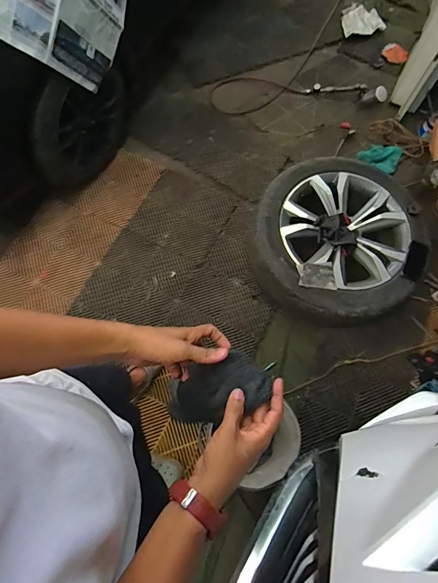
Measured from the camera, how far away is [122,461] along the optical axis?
1.500ft

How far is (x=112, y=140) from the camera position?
1699 mm

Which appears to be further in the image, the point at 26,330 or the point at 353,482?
the point at 353,482

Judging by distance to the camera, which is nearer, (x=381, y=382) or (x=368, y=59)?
(x=381, y=382)

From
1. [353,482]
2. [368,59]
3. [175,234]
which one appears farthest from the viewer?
[368,59]

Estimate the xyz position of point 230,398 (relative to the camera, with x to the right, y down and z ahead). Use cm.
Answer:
(1.6, 14.9, 49.6)

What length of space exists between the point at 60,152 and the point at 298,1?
5.923 feet

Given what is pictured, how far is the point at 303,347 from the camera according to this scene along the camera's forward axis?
1.488 metres

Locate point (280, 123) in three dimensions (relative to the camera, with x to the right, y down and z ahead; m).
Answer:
(0.332, -0.906, 1.900)

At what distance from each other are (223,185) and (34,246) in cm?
92.4

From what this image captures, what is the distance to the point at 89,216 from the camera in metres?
1.647

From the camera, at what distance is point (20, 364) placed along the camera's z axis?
16.72 inches

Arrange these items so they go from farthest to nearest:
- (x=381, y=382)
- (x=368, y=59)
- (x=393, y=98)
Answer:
1. (x=368, y=59)
2. (x=393, y=98)
3. (x=381, y=382)

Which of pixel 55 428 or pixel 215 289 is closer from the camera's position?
pixel 55 428

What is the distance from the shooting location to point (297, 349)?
1.488 m

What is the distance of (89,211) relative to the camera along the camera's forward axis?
1650 millimetres

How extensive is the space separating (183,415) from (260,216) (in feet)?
2.813

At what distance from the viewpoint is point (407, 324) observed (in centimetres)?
147.2

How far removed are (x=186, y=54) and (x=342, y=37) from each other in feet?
3.195

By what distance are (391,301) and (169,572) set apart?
121.3 centimetres

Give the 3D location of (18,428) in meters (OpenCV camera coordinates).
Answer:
(-0.176, 0.121, 0.316)

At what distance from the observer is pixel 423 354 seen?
1.498 metres

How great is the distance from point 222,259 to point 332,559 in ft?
3.983
